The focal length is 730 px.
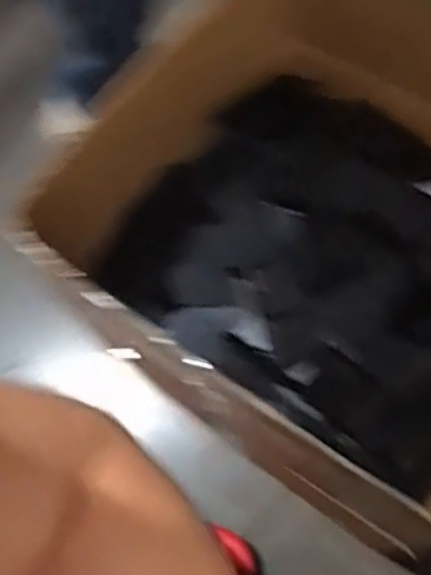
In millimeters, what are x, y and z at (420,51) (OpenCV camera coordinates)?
(239, -274, 825)

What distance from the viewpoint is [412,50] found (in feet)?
2.717

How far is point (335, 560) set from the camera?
117.9cm

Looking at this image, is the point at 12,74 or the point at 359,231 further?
the point at 12,74

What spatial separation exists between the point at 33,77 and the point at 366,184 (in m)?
0.631

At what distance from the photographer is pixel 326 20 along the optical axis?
79.7 cm

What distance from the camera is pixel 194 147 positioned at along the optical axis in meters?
0.979

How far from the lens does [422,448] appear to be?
2.801ft

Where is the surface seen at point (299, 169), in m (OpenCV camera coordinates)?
(0.114, -0.157, 0.964)

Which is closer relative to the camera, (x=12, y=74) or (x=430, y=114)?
(x=430, y=114)

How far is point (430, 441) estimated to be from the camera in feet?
2.794

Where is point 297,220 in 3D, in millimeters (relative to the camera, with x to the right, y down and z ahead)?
(110, -87, 955)

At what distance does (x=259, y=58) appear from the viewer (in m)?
0.826

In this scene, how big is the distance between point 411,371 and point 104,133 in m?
0.471

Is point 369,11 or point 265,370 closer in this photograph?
point 369,11

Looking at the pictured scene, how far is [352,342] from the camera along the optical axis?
0.922 metres

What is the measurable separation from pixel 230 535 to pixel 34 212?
54.1 cm

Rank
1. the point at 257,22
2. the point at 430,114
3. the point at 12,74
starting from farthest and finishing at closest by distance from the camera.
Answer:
the point at 12,74
the point at 430,114
the point at 257,22

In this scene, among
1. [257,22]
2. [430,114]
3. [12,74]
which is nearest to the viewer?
[257,22]

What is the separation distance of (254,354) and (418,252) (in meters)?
0.254

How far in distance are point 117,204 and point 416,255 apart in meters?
0.387

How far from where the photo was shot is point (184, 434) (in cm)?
104.1

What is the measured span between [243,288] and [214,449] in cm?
25.5
